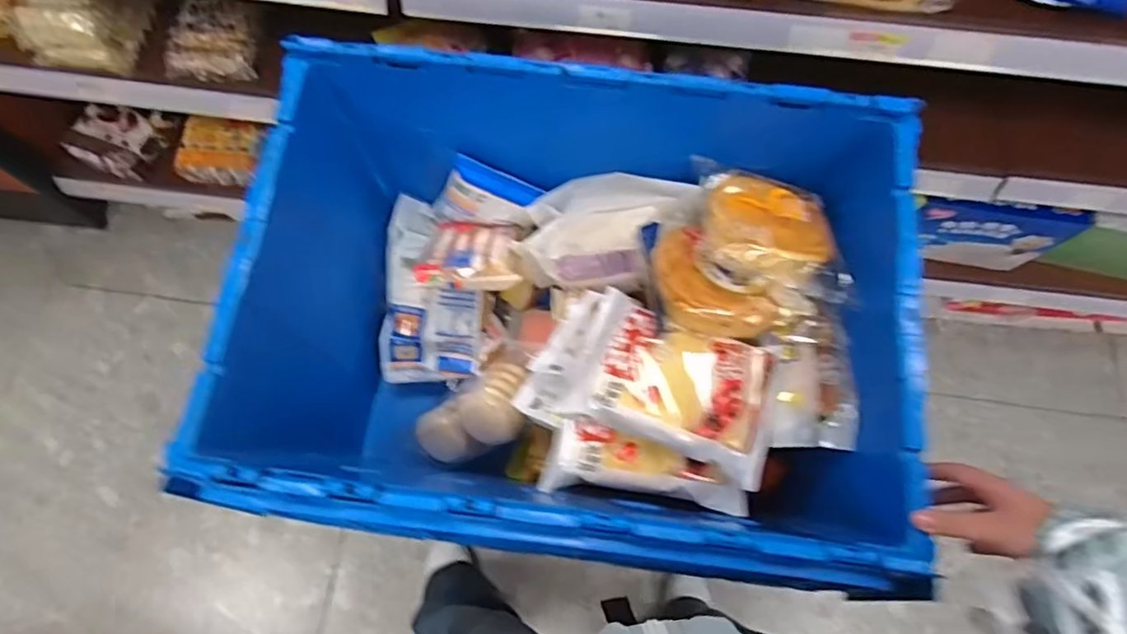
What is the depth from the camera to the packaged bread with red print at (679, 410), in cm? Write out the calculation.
Edges: (600, 361), (769, 436)
Actual size across the view ~ 16.5 cm
Apparent size = sqrt((769 - 600)**2 + (436 - 361)**2) = 185 px
Focal length ~ 610 px
Depth = focal length * actual size / apparent size = 610 * 16.5 / 185 = 54.4 cm
